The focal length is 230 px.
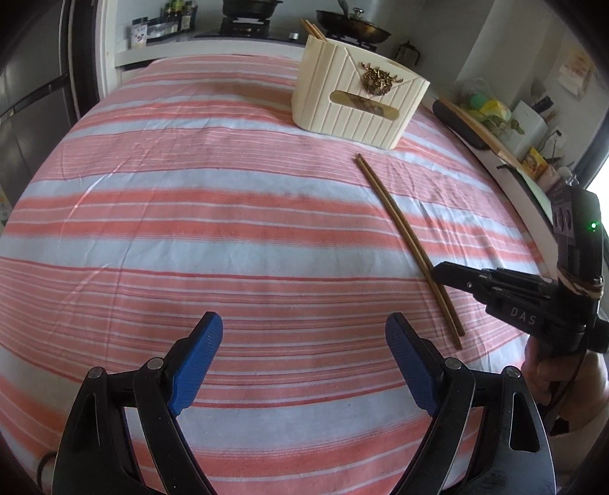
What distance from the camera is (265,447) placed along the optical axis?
0.299ft

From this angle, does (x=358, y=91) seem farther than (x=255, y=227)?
Yes

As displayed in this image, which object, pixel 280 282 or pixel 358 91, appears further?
pixel 358 91

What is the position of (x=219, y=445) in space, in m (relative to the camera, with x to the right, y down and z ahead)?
(-0.043, 0.101, 0.086)

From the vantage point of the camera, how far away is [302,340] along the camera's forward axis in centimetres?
13.4

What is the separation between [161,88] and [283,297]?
41.3 centimetres

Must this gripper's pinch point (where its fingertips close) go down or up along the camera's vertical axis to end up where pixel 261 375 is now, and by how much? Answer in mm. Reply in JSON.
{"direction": "down", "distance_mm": 33}

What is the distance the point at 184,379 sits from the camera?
67 mm

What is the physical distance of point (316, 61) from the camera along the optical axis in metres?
0.201

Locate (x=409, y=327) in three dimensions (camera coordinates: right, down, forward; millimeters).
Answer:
(47, 33, 93)

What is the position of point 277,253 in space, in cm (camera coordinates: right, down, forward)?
(-1.8, 0.1, 16.3)

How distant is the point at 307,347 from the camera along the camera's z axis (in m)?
0.131

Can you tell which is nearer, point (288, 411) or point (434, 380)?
point (434, 380)

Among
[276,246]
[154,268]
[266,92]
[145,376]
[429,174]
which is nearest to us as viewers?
[145,376]

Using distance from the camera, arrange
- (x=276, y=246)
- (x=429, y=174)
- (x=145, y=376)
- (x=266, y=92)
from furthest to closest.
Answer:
(x=266, y=92), (x=429, y=174), (x=276, y=246), (x=145, y=376)

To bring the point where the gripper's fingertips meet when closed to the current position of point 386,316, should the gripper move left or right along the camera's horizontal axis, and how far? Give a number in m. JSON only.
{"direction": "right", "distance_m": 0.059}

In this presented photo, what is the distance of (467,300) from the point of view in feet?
0.608

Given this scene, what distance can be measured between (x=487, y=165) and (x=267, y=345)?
0.614 m

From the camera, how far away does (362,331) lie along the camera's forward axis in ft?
0.477

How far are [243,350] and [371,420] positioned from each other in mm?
88

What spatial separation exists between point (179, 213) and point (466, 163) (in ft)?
1.783

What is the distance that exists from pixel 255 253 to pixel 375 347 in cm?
10.3

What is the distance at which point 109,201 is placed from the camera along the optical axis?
0.486ft

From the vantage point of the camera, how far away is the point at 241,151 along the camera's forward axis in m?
0.216

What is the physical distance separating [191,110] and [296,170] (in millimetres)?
181

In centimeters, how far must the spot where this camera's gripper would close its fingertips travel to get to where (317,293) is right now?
2.7

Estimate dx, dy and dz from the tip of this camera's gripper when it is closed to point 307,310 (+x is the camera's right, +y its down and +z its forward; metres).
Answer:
(0.003, 0.002, 0.015)
